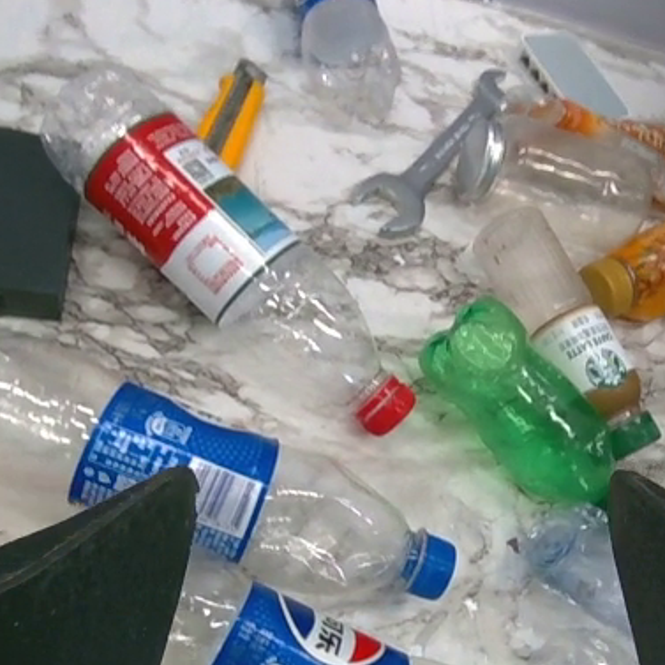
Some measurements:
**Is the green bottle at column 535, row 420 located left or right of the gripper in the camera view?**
Right

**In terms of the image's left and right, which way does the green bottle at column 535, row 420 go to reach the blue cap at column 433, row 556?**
Left

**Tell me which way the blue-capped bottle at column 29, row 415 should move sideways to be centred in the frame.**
Right

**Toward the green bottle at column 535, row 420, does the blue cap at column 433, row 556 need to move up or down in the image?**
Up

